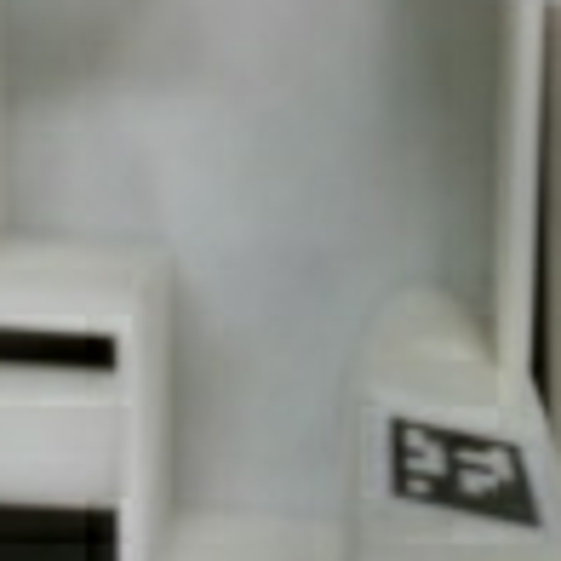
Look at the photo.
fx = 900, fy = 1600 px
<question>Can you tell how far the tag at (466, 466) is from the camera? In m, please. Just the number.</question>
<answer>0.125</answer>
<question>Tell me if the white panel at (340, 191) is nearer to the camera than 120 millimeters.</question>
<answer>nope</answer>
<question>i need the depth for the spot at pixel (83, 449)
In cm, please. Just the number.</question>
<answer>17.2</answer>
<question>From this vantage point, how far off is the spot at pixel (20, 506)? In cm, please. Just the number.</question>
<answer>19.2</answer>
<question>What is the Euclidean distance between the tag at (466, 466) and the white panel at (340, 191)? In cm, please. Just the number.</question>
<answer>6.0</answer>
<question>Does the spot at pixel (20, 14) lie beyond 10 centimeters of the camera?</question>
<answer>yep</answer>
